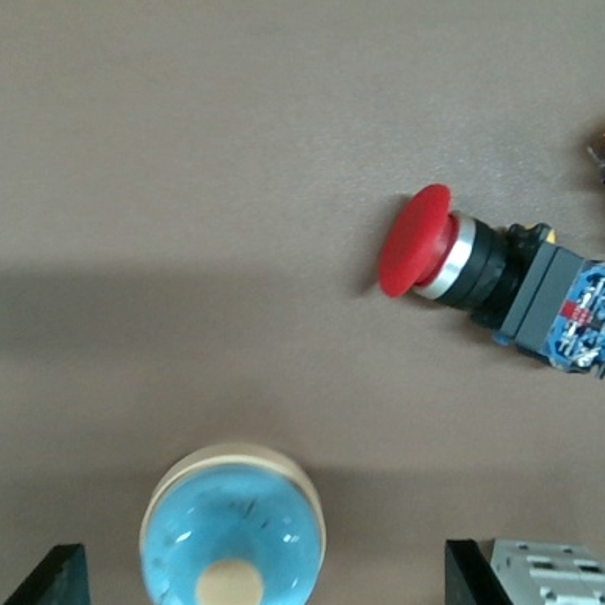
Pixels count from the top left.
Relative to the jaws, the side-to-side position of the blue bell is 1.2 cm to the left.
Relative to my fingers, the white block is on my right.
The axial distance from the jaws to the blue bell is 2.0 cm.
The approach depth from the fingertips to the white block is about 3.2 cm.
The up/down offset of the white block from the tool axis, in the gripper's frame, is 2.7 cm down.
